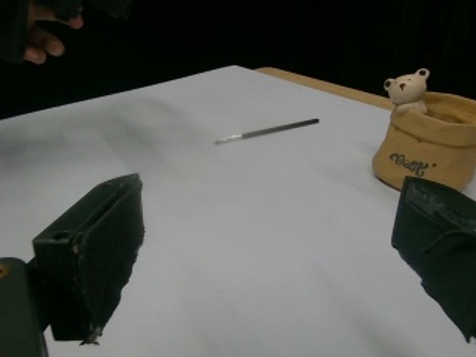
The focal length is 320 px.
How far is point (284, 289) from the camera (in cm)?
21.8
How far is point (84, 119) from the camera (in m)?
0.497
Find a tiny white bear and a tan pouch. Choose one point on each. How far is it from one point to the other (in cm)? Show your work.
Tiny white bear: pixel (406, 88), depth ≈ 26.0 cm
Tan pouch: pixel (432, 148), depth ≈ 26.0 cm
Offset across the image ≈ 5.2 cm
Depth offset = 26.0 − 26.0 = 0.0 cm
Distance = √(offset across the image² + depth offset²) = √(5.2² + 0.0²) = 5.2 cm
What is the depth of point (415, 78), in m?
0.260
